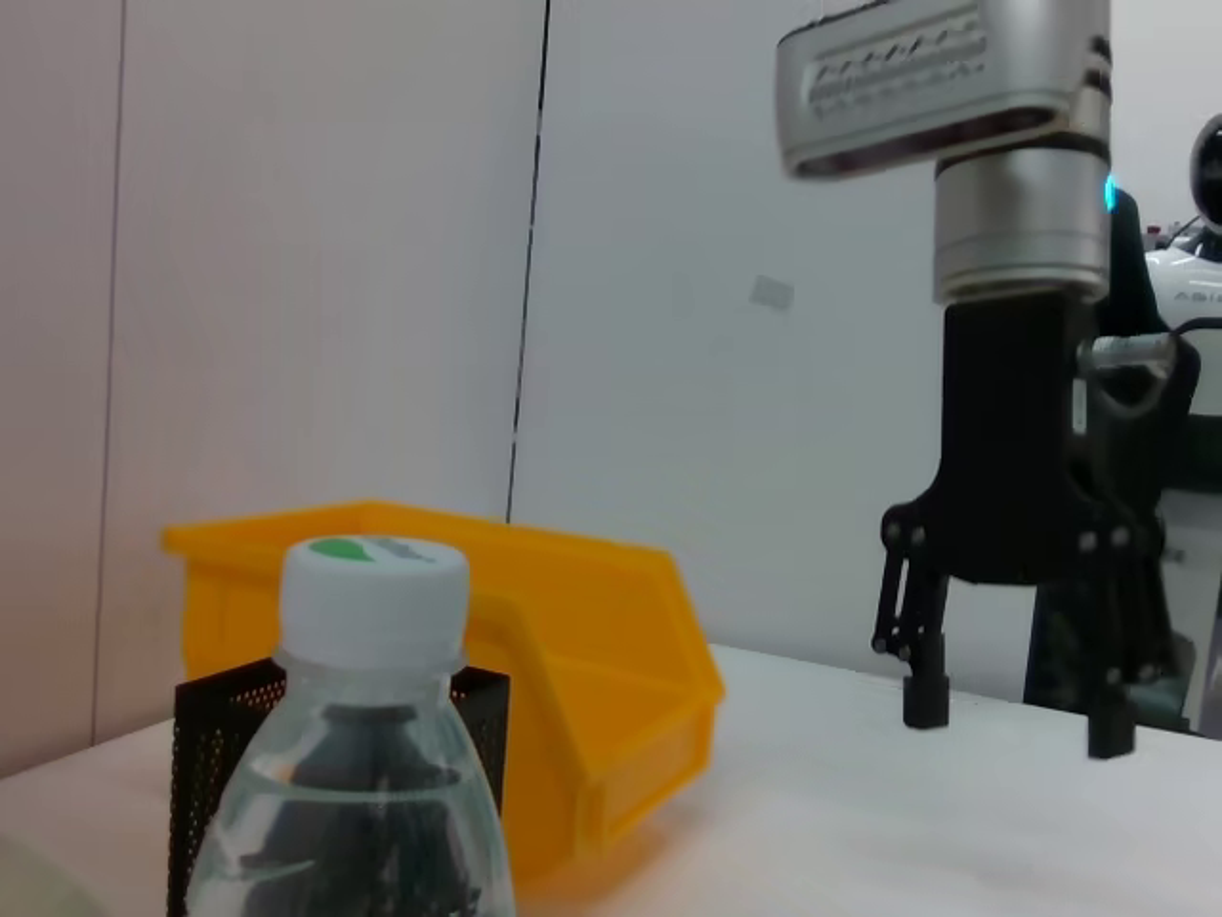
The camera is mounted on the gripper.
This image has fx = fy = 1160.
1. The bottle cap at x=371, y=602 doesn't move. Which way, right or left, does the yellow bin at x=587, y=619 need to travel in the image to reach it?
left
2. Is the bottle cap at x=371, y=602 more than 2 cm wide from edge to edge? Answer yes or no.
yes
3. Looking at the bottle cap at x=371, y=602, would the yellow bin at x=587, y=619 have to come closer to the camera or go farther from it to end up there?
closer
